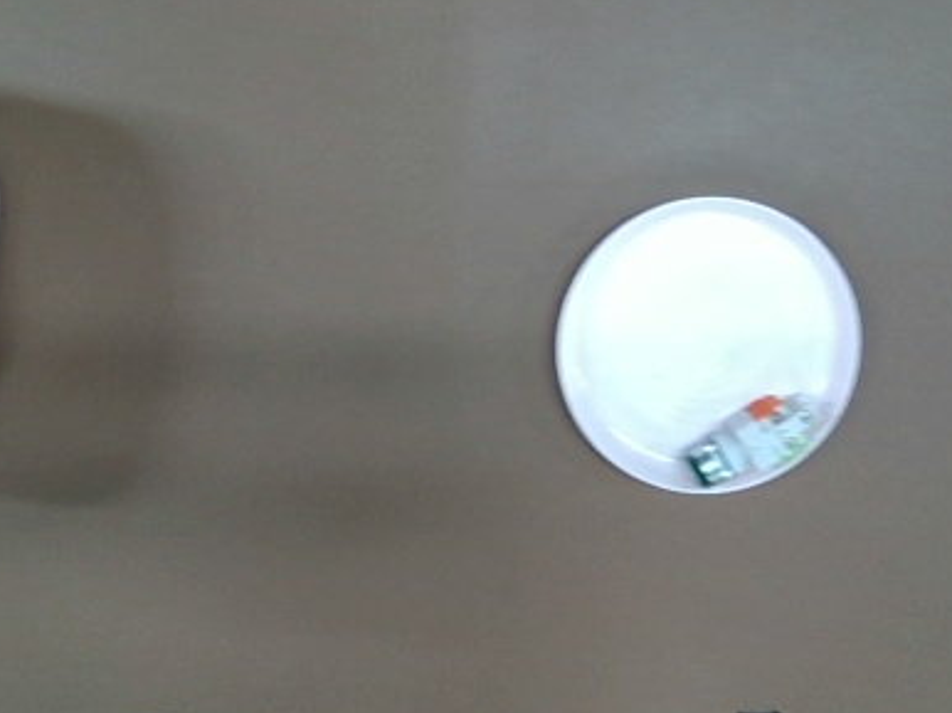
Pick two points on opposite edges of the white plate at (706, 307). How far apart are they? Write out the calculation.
Physical span ≈ 18.8 cm
Edge pixels: (556, 345), (859, 345)
Span in the image = 859 − 556 = 303 px
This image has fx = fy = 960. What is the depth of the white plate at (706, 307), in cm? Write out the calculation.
Distance = focal length × physical span ÷ span in the image = 960 × 18.8 ÷ 303 = 59.6 cm
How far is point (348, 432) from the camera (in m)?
0.624
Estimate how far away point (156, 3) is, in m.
0.581
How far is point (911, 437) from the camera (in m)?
0.612
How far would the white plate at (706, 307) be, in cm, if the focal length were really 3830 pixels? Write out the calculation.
Distance = focal length × physical span ÷ span in the image = 3830 × 18.8 ÷ 303 = 237.6 cm
